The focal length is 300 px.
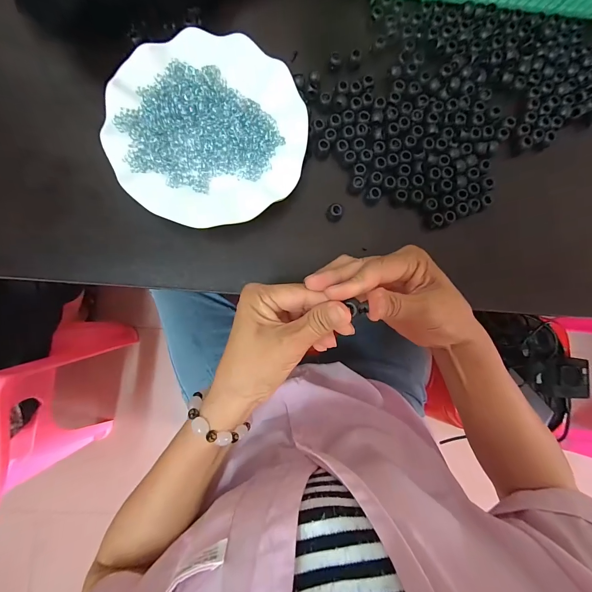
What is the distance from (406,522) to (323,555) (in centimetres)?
5.7

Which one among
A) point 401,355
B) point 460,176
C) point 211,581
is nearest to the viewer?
point 211,581

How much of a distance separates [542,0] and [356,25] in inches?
7.59

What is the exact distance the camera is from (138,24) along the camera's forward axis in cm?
29.7

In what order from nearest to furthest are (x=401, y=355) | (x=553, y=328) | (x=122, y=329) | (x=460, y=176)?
(x=460, y=176) < (x=401, y=355) < (x=553, y=328) < (x=122, y=329)

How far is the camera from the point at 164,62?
28.4 centimetres

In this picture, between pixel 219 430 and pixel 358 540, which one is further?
pixel 219 430

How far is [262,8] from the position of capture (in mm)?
337

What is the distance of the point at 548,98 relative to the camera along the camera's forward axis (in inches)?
12.52

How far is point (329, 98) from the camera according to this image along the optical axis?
1.002 feet

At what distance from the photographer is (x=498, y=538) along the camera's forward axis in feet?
0.746

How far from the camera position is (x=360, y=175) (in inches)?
11.98

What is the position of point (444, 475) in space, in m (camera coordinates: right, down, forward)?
(0.148, 0.179, 0.297)

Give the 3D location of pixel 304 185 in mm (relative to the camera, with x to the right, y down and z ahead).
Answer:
(9, -117, 317)

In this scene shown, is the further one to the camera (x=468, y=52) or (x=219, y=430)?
(x=468, y=52)

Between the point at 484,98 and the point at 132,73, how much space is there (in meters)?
0.356

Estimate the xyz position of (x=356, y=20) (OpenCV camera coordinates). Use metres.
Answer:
(0.065, -0.296, 0.321)

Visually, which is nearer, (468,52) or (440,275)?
(440,275)

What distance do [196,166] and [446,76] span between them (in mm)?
277

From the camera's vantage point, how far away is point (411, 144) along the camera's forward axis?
12.12 inches

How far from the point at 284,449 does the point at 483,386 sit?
0.194 meters

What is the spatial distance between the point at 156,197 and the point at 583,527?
45.6cm

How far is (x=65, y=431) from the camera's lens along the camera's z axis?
832mm
